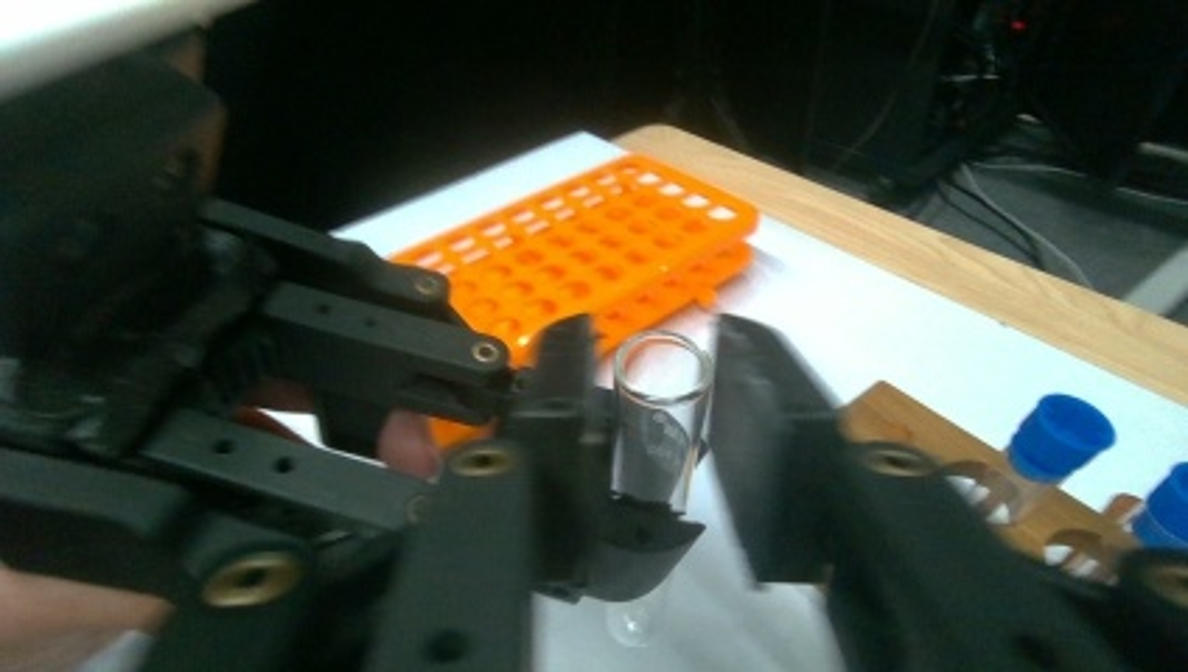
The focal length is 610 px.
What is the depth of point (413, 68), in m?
1.063
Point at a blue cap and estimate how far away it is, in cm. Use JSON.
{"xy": [1063, 438], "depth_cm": 14.1}
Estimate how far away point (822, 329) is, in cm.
35.5
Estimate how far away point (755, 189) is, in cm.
52.3
